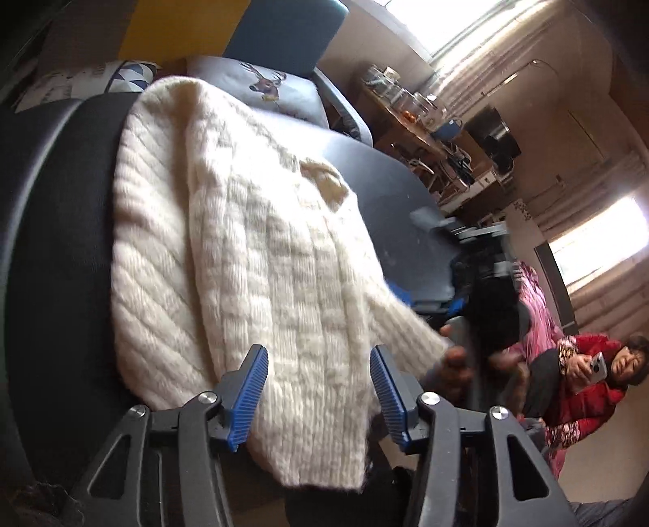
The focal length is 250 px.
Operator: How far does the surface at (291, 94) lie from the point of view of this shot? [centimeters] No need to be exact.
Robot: 66
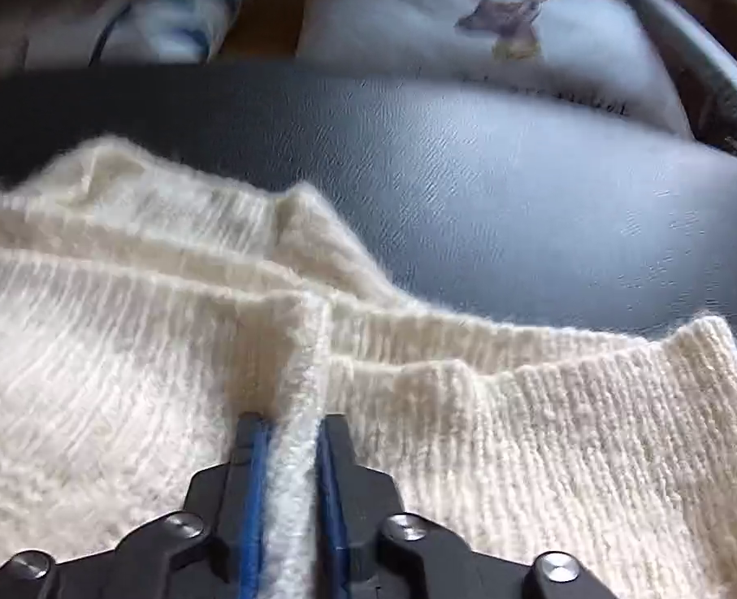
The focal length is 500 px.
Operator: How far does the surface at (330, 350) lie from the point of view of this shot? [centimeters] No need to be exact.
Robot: 15
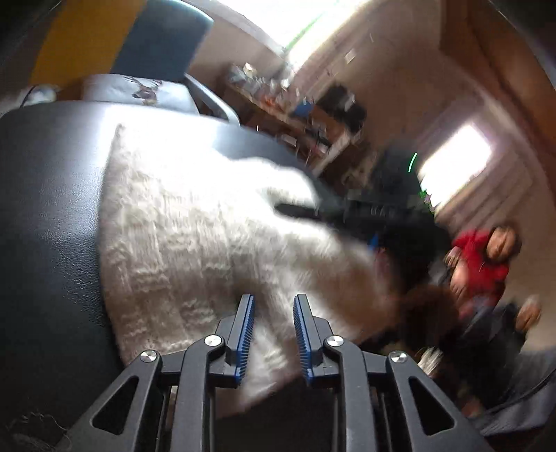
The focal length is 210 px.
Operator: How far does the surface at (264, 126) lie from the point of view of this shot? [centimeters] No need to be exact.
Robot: 132
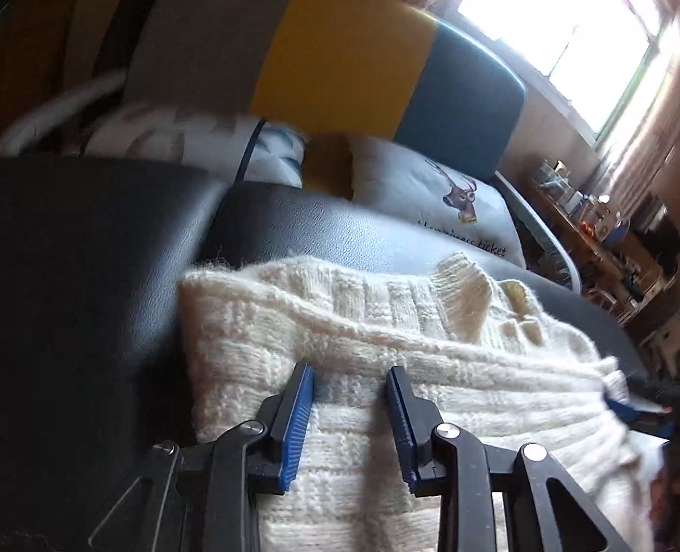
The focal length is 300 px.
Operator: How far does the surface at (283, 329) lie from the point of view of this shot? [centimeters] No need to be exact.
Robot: 12
